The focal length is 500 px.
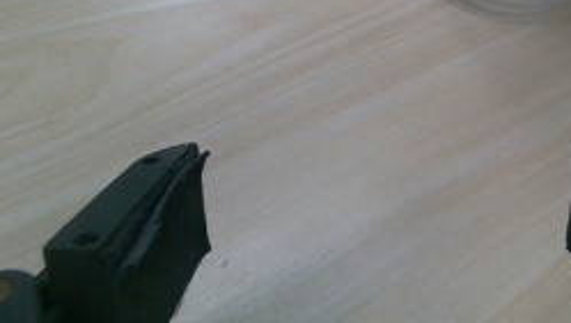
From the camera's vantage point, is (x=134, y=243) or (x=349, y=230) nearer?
(x=134, y=243)

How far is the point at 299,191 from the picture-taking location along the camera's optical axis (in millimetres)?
156

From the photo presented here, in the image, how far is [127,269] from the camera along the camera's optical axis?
0.226 ft

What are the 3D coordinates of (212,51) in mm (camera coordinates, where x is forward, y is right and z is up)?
(184, -26, 40)

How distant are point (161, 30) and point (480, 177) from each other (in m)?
0.13

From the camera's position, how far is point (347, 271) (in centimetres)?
14.3

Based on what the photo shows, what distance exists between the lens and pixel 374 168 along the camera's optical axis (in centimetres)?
16.2

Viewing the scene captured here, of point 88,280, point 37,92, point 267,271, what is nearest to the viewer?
point 88,280

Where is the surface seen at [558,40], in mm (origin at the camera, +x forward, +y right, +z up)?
(205, 120, 53)

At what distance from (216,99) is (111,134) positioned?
0.04 m

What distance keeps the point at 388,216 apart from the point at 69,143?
3.96 inches

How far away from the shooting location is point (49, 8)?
7.47 inches

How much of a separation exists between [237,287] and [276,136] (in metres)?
0.05

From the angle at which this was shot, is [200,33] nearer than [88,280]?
No

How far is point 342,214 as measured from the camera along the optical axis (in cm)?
15.3

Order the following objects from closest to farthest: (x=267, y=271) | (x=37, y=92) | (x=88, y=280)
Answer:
(x=88, y=280), (x=267, y=271), (x=37, y=92)

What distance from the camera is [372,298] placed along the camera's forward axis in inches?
5.49

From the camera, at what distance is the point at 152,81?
0.17 m

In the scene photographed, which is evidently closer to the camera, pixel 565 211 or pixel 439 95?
pixel 565 211

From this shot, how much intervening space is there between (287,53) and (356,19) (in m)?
0.04

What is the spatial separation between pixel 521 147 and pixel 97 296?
153 millimetres

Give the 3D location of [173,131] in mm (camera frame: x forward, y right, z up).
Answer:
(165, -35, 10)

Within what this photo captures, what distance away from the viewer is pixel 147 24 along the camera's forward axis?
18.9cm
